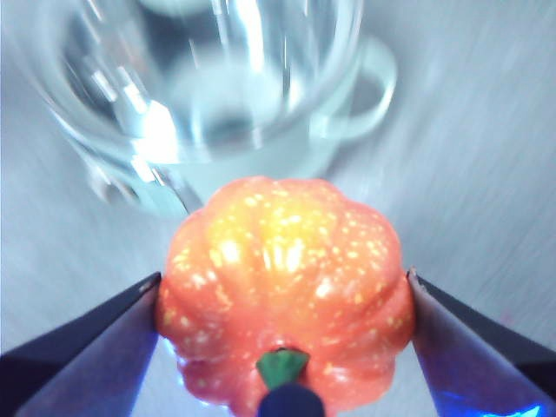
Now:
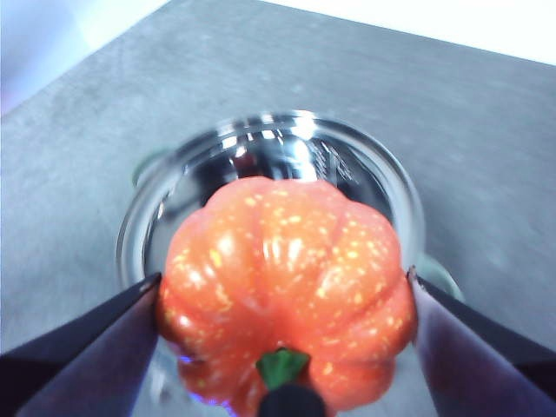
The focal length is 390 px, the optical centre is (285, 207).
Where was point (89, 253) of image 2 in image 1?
[8, 92]
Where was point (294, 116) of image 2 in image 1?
out of view
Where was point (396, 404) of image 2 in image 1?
hidden
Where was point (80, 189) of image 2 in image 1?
out of view
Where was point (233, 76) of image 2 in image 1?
out of view
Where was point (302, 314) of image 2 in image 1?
moved
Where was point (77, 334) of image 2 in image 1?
on the gripper
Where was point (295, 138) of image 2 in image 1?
out of view
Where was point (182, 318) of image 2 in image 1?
moved
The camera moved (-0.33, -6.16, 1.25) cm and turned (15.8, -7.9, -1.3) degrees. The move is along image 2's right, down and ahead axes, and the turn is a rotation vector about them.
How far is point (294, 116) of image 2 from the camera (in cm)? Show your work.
Same point in image 1: out of view, so can't triangulate
Depth ≈ 36.1 cm
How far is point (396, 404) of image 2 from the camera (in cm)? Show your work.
Same point in image 1: hidden, so can't triangulate
Depth ≈ 33.9 cm
